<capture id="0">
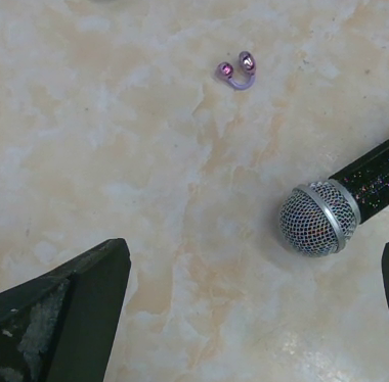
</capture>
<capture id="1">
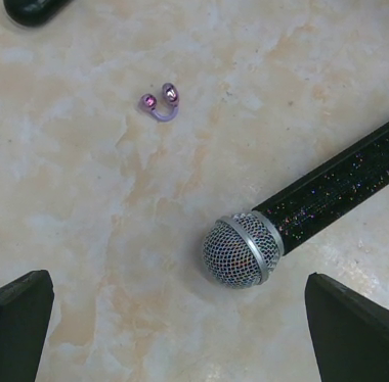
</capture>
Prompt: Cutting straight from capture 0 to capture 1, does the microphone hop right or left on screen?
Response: Left

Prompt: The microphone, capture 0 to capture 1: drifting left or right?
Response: Left

